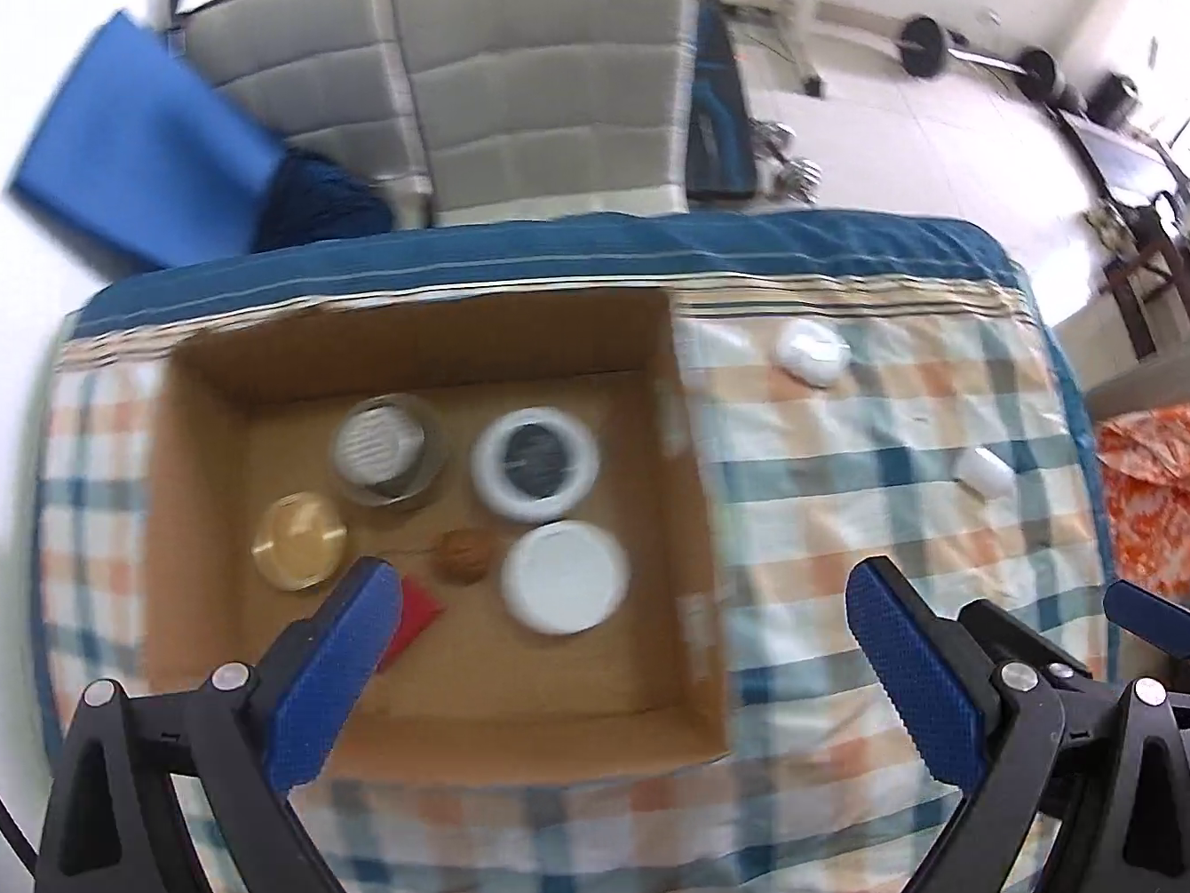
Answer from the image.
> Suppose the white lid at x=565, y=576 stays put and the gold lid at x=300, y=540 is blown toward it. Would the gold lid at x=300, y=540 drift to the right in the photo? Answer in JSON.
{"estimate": "yes"}
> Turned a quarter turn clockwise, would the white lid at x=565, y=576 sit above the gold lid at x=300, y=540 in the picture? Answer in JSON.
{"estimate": "no"}
